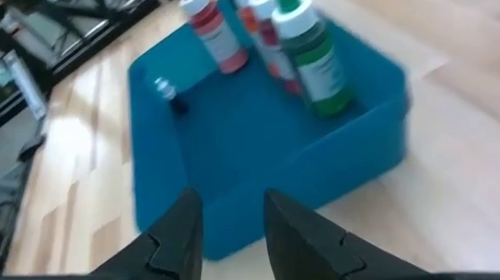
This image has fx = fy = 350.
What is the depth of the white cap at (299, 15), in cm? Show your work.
Physical size: about 2.6 cm
Opposite edges: (276, 27), (313, 9)
Size in pixels = sqrt((313 - 276)^2 + (27 - 9)^2) = 41 px
Distance = focal length * physical size / size in pixels = 350 * 2.6 / 41 = 22.2 cm
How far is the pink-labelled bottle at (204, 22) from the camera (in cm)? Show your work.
Physical size: about 3.1 cm
Opposite edges: (194, 29), (220, 12)
Size in pixels = sqrt((220 - 194)^2 + (29 - 12)^2) = 31 px
Distance = focal length * physical size / size in pixels = 350 * 3.1 / 31 = 35.0 cm
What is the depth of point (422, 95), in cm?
24.8
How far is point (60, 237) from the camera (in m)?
0.390
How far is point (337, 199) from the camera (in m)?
0.235
